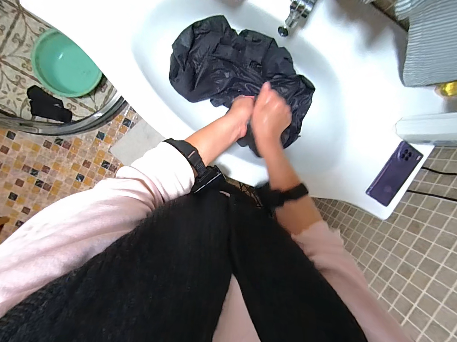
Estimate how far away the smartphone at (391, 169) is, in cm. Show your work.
Edge pixels: (413, 147), (376, 200)
True span parallel to the image plane ~ 17.0 cm
Apparent span = sqrt((413 - 376)**2 + (200 - 147)**2) = 65 px
Focal length ~ 210 px
Depth = focal length * true span / apparent span = 210 * 17.0 / 65 = 54.9 cm
